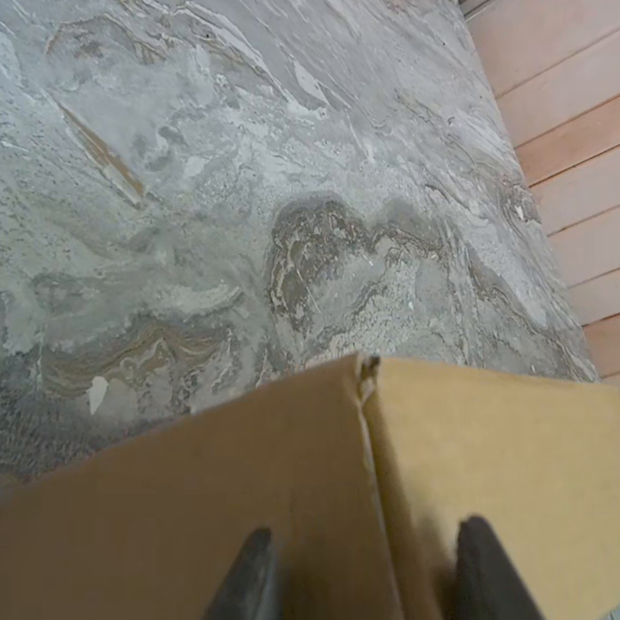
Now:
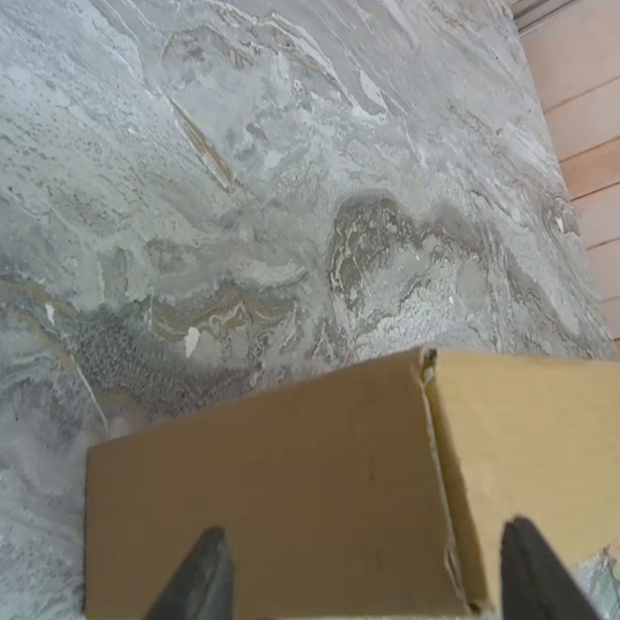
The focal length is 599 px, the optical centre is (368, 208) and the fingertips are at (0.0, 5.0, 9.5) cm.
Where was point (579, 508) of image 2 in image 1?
[569, 565]
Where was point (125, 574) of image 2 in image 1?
out of view
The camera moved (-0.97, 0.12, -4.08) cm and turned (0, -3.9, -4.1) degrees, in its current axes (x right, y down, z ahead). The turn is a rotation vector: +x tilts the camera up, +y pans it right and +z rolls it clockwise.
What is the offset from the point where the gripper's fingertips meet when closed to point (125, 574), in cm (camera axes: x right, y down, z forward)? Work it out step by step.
Match in image 1: out of view, so can't triangulate
Estimated depth ≈ 18.5 cm
Right of the camera ≈ -7.5 cm
Down from the camera ≈ 10.6 cm
Offset = (right, down, depth) − fingertips = (-7.5, 10.6, 18.5) − (0.0, 5.0, 9.5) = (-7.5, 5.6, 9.0) cm
Is that point where the fingertips would close? no
